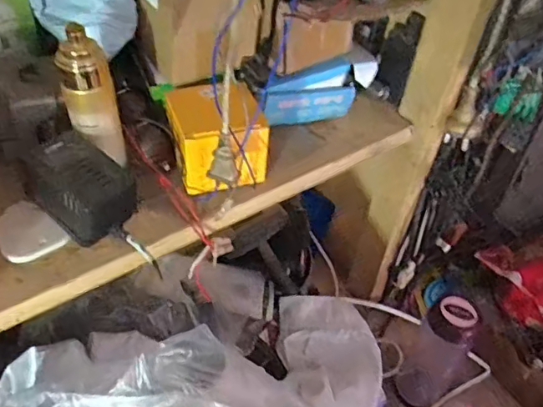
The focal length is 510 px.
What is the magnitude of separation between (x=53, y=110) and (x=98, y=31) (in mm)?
83

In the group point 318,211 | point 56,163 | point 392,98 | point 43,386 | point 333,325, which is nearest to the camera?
point 56,163

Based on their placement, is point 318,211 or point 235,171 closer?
point 235,171

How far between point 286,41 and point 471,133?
9.57 inches

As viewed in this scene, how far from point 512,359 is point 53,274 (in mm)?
1616

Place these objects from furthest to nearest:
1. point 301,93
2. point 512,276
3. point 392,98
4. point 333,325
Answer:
point 512,276 > point 333,325 > point 392,98 > point 301,93

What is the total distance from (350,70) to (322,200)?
1.024 ft

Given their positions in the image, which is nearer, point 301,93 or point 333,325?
point 301,93

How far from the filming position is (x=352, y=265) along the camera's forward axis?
2.805 ft

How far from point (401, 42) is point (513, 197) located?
1.875 m

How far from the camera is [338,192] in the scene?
83.7 centimetres

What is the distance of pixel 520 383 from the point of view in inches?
65.58

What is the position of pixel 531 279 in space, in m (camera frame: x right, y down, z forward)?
(0.830, 0.244, 1.623)

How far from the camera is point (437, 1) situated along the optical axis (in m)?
0.534

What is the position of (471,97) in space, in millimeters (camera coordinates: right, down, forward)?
(226, -119, 573)

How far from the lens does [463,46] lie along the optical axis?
0.529m

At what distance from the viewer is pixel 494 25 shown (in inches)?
20.36

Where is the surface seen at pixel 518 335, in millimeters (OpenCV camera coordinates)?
(829, 445, 1708)

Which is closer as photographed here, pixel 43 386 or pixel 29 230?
pixel 29 230

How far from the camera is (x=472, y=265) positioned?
1.906 m

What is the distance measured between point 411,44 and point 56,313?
1.746 ft

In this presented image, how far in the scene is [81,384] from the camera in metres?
0.491

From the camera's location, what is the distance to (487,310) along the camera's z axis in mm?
1887
